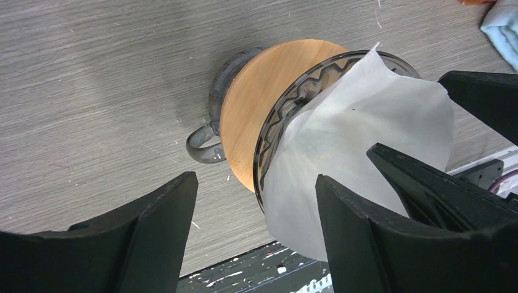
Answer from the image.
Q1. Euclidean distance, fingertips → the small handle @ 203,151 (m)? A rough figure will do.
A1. Roughly 0.07 m.

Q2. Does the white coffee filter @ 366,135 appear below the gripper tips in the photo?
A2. No.

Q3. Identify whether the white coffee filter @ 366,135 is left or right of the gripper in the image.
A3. Confirmed: right.

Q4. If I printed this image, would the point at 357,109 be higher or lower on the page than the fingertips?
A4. The point at 357,109 is higher in the image.

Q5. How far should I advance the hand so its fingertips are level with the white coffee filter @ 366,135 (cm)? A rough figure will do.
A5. About 2 cm, forward only.

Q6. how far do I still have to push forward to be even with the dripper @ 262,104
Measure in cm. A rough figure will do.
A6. The dripper @ 262,104: 5 cm.

